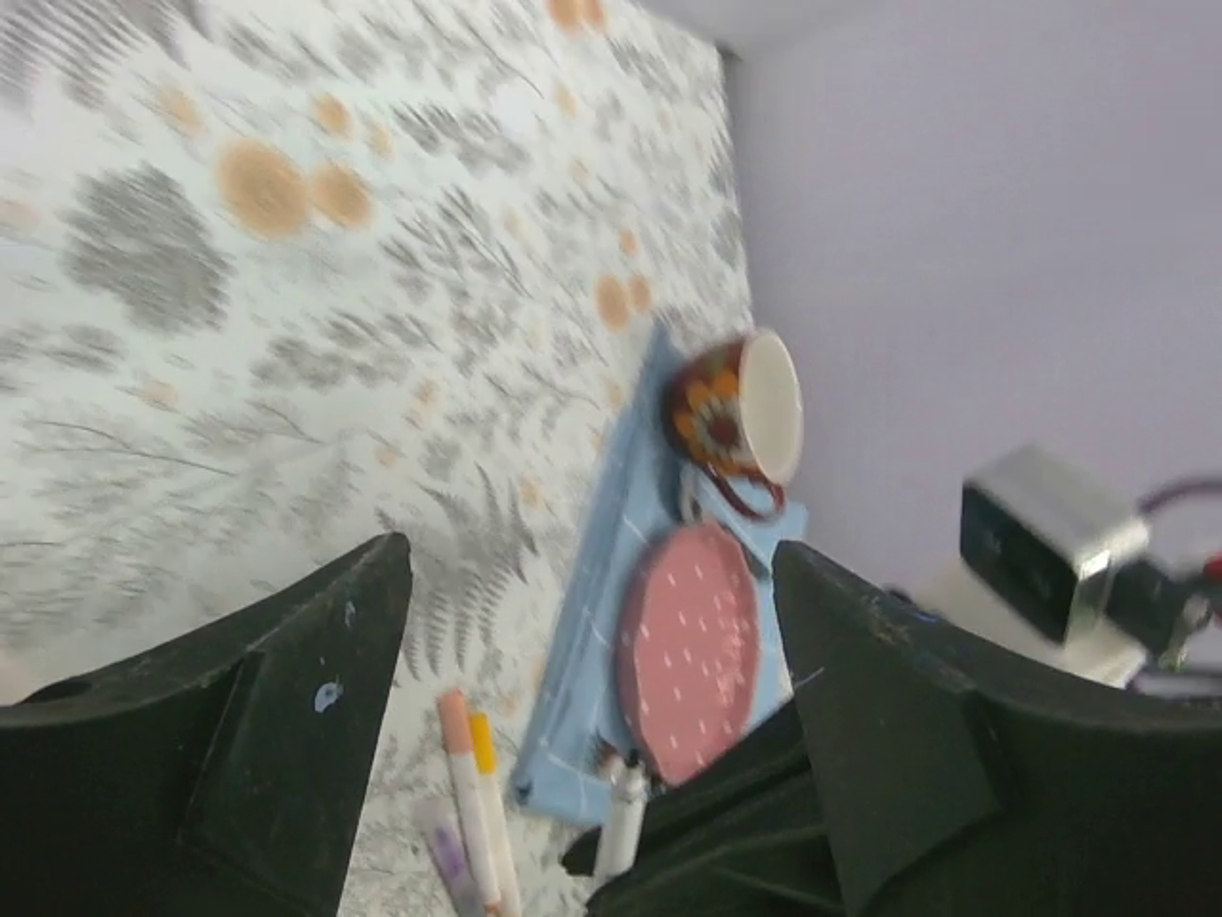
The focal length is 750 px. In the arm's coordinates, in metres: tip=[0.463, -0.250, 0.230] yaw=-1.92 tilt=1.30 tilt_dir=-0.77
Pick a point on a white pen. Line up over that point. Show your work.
White pen: at (621, 831)
Spot straight below the gripper: (115, 576)
Gap right in the image ≈ 0.057 m
Gap up in the image ≈ -0.069 m
Image right, in the arm's axes = (cos(yaw), sin(yaw)) = (cos(-1.92), sin(-1.92)) = (-0.342, -0.940)
Image up, in the arm's axes = (-sin(yaw), cos(yaw)) = (0.940, -0.342)
Move = gap right * image right + gap up * image up = 0.057 * (-0.342, -0.940) + (-0.069) * (0.940, -0.342) = (-0.084, -0.030) m
Target = tip + move = (0.463, -0.250) + (-0.084, -0.030) = (0.379, -0.280) m
Distance to move = sqrt((-0.084)^2 + (-0.030)^2) = 0.089 m
Lined up before moving (within 0.02 m)? 0.089 >= 0.02, so no
